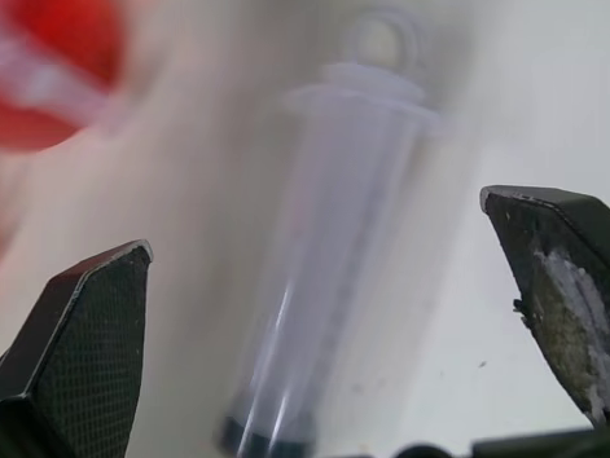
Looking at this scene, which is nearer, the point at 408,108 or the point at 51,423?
the point at 51,423

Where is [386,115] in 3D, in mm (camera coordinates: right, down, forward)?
(27, -38, 171)

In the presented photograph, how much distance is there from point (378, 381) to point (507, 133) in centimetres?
9.3

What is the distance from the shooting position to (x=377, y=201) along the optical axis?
0.17 meters

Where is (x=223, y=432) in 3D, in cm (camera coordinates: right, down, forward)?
(-2.6, 6.5, 16.3)

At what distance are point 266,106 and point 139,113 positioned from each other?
0.154ft

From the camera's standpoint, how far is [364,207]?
0.17 m

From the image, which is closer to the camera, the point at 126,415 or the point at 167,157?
the point at 126,415

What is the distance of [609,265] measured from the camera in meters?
0.07

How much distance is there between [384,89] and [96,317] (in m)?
0.13

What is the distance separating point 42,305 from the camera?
7.0 cm

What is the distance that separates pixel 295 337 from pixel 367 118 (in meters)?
0.08

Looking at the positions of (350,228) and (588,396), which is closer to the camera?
(588,396)

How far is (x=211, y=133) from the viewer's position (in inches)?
7.05

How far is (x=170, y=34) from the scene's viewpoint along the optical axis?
0.18 m

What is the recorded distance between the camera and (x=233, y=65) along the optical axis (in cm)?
18.0

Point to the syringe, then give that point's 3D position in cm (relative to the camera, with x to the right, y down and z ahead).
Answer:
(327, 263), at (0.7, 1.1, 17.0)

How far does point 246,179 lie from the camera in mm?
176
